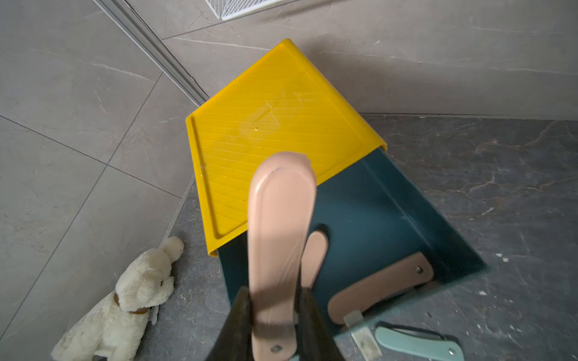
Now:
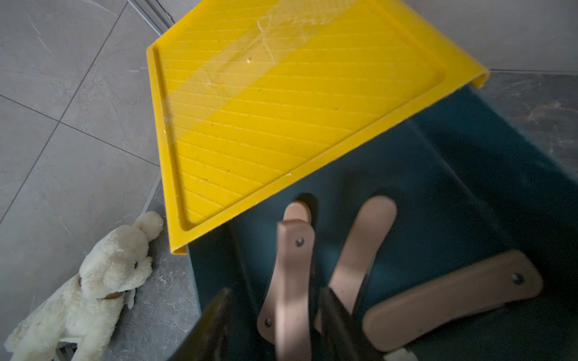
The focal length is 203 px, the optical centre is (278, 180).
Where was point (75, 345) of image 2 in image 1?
[105, 358]
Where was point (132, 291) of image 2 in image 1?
[156, 308]
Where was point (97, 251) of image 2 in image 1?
[132, 270]
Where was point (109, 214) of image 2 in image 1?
[137, 240]
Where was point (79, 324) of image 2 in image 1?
[113, 335]
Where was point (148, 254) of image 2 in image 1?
[171, 274]
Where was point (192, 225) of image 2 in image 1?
[221, 235]
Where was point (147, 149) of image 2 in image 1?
[171, 183]
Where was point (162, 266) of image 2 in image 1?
[182, 285]
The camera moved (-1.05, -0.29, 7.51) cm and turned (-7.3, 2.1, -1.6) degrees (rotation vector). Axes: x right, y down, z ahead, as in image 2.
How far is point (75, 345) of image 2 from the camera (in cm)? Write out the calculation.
In image 1: (105, 358)
Lens distortion: small, but non-square pixels can throw off triangulation
Depth by eye ~ 36.2 cm
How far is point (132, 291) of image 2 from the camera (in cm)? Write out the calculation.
In image 1: (156, 308)
Lens distortion: small, but non-square pixels can throw off triangulation
Depth by eye ~ 40.5 cm
